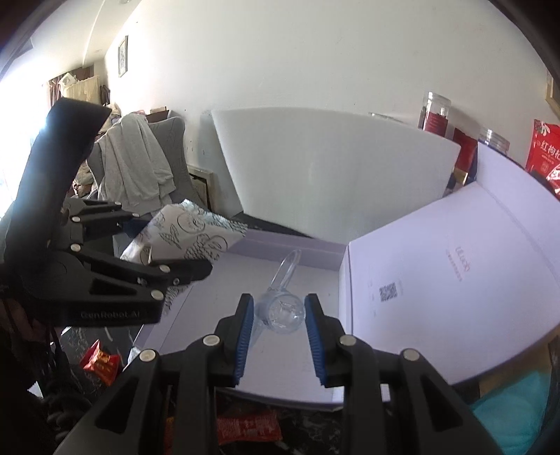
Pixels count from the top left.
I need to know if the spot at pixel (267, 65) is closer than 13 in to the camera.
no
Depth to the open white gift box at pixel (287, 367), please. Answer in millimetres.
That's 220 mm.
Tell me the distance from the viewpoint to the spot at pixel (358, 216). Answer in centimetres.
Maybe 31.1 cm.
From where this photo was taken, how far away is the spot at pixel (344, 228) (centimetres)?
34.2 cm, roughly.
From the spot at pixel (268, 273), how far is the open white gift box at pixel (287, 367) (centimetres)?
Straight line: 14.9 cm.
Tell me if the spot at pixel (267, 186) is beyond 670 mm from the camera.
no
